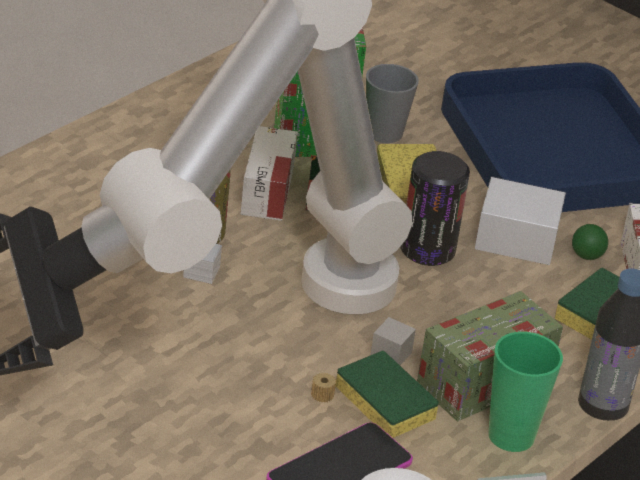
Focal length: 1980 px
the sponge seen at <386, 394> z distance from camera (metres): 2.1
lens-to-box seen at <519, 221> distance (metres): 2.3
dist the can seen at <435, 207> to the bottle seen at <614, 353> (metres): 0.3
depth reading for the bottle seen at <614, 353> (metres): 2.1
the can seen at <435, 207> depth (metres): 2.2
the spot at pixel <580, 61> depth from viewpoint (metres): 2.7
